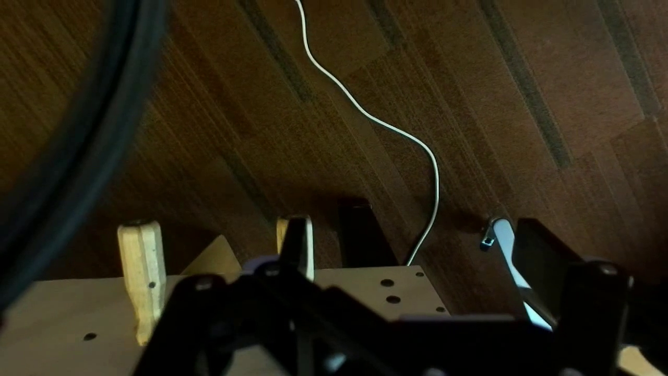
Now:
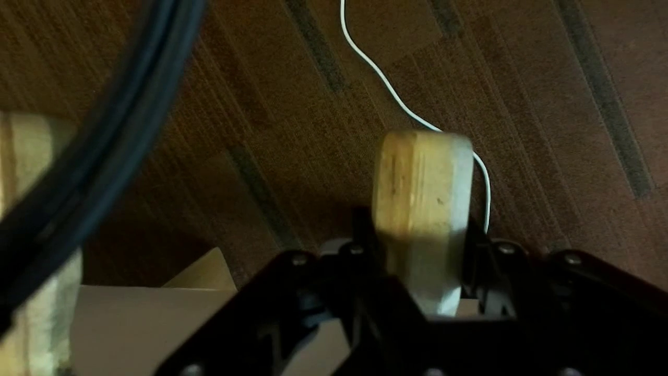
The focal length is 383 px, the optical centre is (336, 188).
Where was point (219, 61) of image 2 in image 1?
[207, 85]
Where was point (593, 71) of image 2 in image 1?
[517, 67]
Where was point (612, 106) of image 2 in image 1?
[535, 95]
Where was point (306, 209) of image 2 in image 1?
[289, 198]
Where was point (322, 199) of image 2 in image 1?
[302, 189]
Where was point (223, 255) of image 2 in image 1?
[227, 241]
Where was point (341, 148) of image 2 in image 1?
[313, 148]
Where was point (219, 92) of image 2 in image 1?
[210, 110]
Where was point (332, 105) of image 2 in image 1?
[303, 113]
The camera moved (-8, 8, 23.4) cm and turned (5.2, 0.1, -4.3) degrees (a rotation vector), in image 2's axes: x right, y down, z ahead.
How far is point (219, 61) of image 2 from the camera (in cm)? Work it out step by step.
In image 1: (207, 85)
Lens distortion: small
Without the rotation = (207, 85) rotated by (-5.2, -0.1, 4.3) degrees = (216, 112)
Disparity in y = 112 - 61 = 51 px
Pixels from centre = 112 - 188 = -76 px
Depth = (focal length * move down - pixels from centre * move ahead) / disparity = (383 * 8 - (-76) * 23.4) / 51 = (3064 - (-1778.4)) / 51 = 4842.4 / 51 = 94.9 cm
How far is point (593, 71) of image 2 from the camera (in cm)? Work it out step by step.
In image 1: (517, 67)
Lens distortion: small
Without the rotation = (517, 67) rotated by (-5.2, -0.1, 4.3) degrees = (519, 118)
Disparity in x = 519 - 593 = -74 px
Pixels from centre = 519 - 336 = 183 px
Depth = (focal length * move right - pixels from centre * move ahead) / disparity = (383 * (-8) - 183 * 23.4) / (-74) = (-3064 - 4282.2) / (-74) = -7346.2 / (-74) = 99.3 cm
